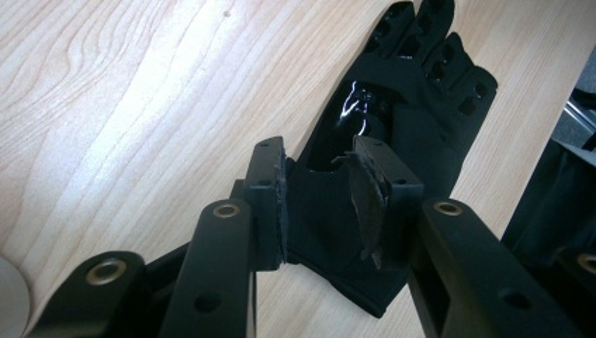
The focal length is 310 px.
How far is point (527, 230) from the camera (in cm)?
21.8
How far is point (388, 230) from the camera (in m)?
0.085
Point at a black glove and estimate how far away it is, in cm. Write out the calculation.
Position in the image: (412, 97)
Endpoints: (323, 113), (455, 179)
Span in the image = √((455 − 323)² + (179 − 113)²) = 148 px
Real span ≈ 9.3 cm
Distance = focal length × real span / span in the image = 310 × 9.3 / 148 = 19.5 cm
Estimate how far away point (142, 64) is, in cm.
17.9
